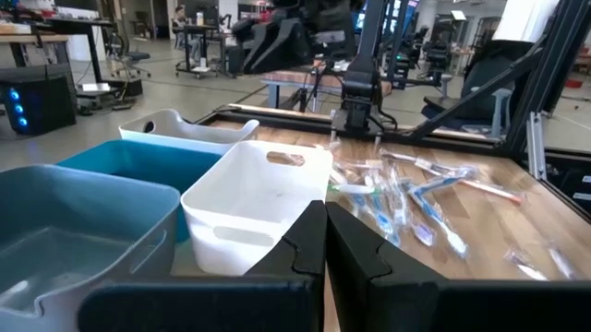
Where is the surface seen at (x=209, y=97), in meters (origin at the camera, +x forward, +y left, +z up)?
(4.019, 1.185, 0.957)

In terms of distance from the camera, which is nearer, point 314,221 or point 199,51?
point 314,221

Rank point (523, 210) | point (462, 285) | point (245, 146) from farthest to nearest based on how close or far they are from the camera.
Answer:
point (523, 210), point (245, 146), point (462, 285)

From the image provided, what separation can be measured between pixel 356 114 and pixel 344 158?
15.9 centimetres

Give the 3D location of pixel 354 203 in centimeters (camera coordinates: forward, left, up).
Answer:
(43.2, -8.2, -5.1)

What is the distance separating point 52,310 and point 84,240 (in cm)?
17.2

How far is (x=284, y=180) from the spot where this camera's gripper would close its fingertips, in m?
0.346

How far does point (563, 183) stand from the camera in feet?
2.193

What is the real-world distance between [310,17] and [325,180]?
0.663 ft

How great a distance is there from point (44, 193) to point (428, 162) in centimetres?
61.4

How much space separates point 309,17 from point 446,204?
0.346 metres

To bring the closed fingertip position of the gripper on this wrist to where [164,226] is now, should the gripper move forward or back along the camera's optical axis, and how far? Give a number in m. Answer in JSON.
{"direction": "forward", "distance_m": 0.158}

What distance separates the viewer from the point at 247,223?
0.869 feet

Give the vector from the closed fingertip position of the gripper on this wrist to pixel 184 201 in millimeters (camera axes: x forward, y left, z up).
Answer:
(182, 121, -13)

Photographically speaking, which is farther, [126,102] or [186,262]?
[126,102]

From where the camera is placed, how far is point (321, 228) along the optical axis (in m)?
0.082

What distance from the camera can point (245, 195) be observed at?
1.482ft

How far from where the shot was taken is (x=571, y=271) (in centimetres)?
34.0

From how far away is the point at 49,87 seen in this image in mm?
2904

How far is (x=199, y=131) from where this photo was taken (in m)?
0.562

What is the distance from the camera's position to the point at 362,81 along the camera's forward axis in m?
0.679

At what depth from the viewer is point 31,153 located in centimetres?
247.8

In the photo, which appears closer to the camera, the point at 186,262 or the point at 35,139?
the point at 186,262

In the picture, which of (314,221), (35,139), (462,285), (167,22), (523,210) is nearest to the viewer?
(462,285)

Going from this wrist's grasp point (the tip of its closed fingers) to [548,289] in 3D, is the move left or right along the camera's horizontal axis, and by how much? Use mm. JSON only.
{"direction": "right", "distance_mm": 19}

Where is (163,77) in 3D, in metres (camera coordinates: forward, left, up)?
(4.880, 2.187, 1.485)

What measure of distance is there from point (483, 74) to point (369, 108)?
2.462 metres
